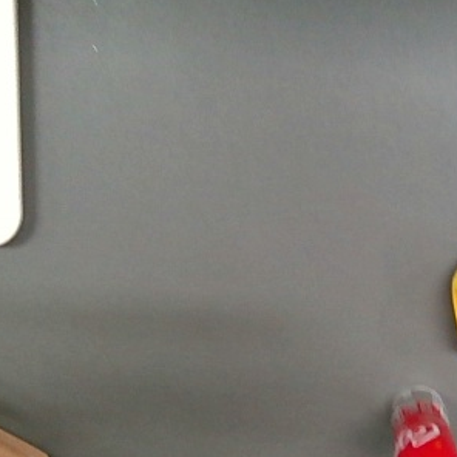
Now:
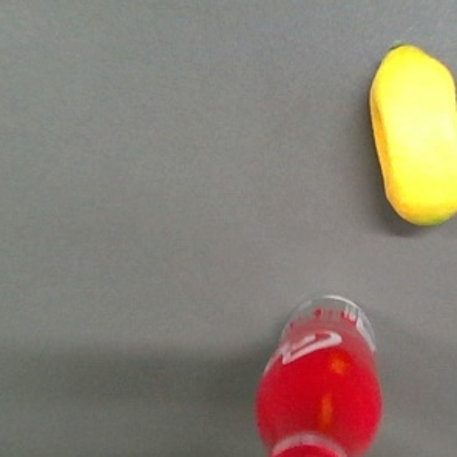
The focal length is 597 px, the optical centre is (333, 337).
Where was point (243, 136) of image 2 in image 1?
[374, 297]
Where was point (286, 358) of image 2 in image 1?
[414, 443]
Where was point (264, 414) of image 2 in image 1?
out of view
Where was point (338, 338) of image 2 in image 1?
[437, 429]
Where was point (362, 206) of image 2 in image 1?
[442, 337]
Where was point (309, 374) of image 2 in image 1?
[429, 455]
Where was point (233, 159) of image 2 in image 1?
[368, 310]
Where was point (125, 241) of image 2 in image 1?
[300, 353]
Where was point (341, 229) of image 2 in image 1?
[430, 349]
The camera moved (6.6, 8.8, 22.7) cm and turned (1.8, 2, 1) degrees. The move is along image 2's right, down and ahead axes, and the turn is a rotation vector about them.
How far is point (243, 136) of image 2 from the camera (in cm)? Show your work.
Same point in image 1: (374, 297)
Lens distortion: small
Corrected for the turn = (374, 297) rotated by (-1.8, -2, -1) degrees = (353, 315)
Parallax in y = 315 - 136 = 179 px
Pixels from centre = 315 - 337 = -22 px
Depth = (focal length * move down - pixels from centre * move ahead) / parallax = (597 * 8.8 - (-22) * 22.7) / 179 = (5253.6 - (-499.4)) / 179 = 5753 / 179 = 32.1 cm
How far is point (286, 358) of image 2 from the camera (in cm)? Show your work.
Same point in image 1: (414, 443)
Lens distortion: small
Corrected for the turn = (414, 443) rotated by (-1.8, -2, -1) degrees = (395, 461)
Parallax in x = 395 - 286 = 109 px
Pixels from centre = 395 - 333 = 62 px
Depth = (focal length * move right - pixels from centre * move ahead) / parallax = (597 * 6.6 - 62 * 22.7) / 109 = (3940.2 - 1407.4) / 109 = 2532.8 / 109 = 23.2 cm
